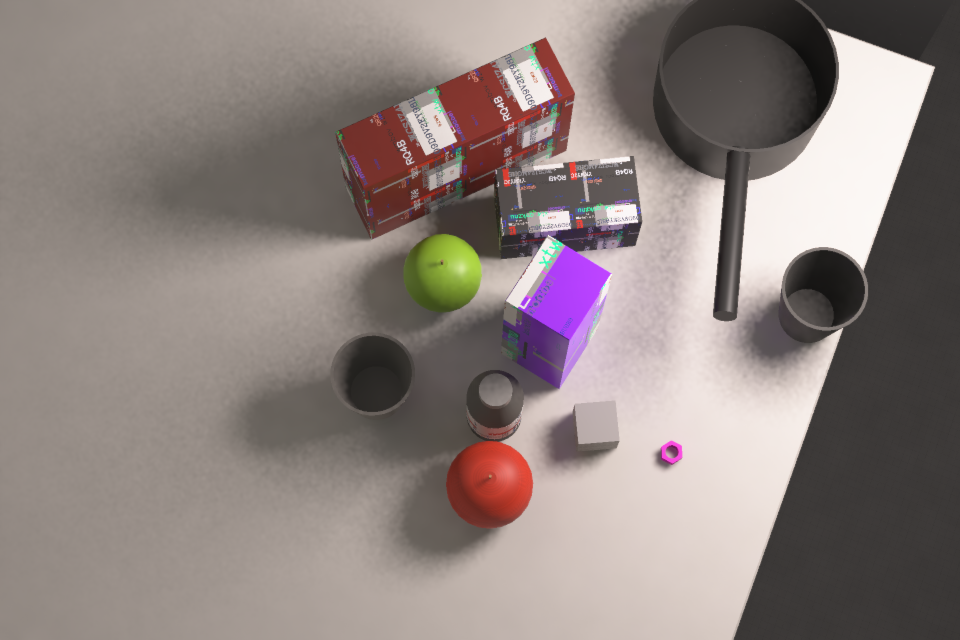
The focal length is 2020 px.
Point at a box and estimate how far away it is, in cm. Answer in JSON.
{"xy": [567, 206], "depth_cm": 188.1}
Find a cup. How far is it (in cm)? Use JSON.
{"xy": [372, 375], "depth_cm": 192.0}
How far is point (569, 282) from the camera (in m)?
1.74
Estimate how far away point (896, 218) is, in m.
2.69
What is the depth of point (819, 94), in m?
1.98
